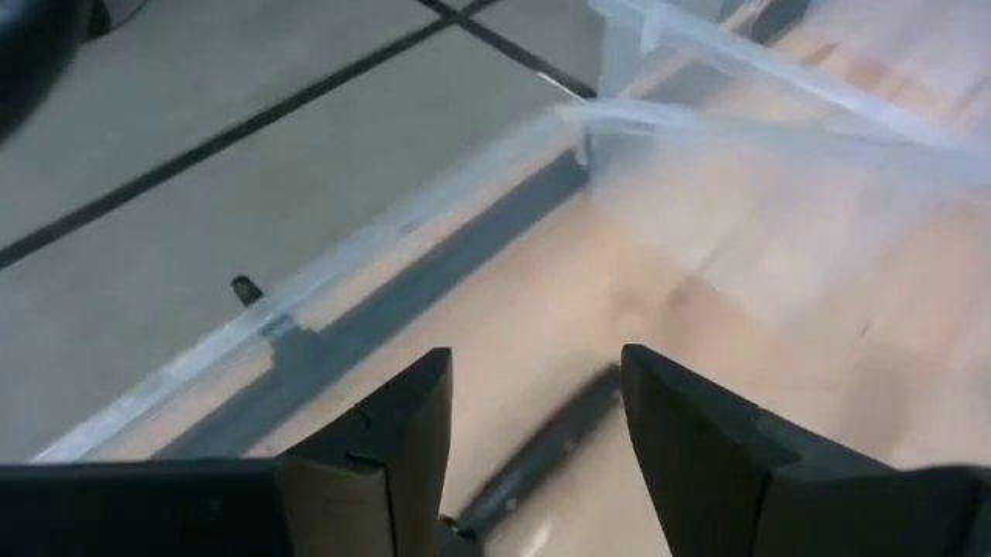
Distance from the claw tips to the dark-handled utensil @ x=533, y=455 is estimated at 6.2 inches.
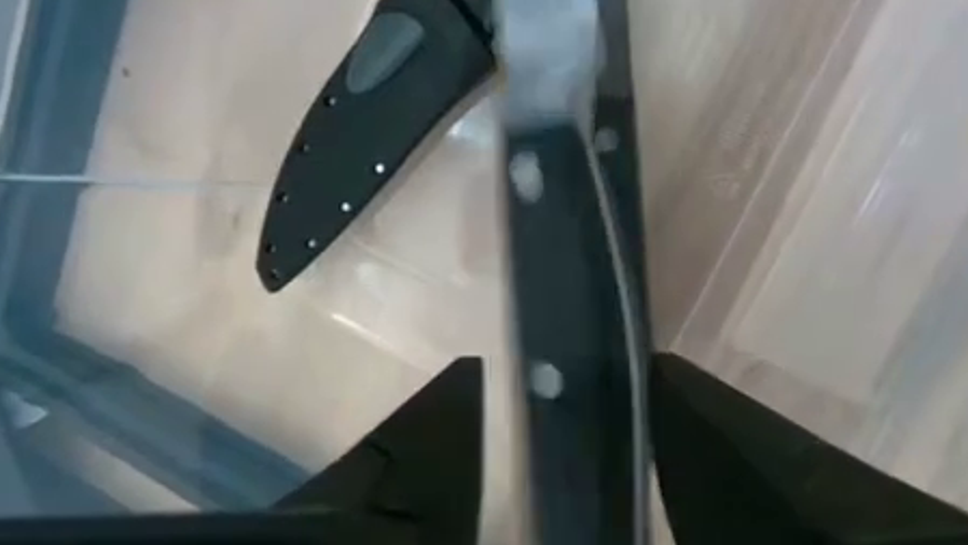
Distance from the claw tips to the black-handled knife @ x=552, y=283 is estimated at 0.7 inches.
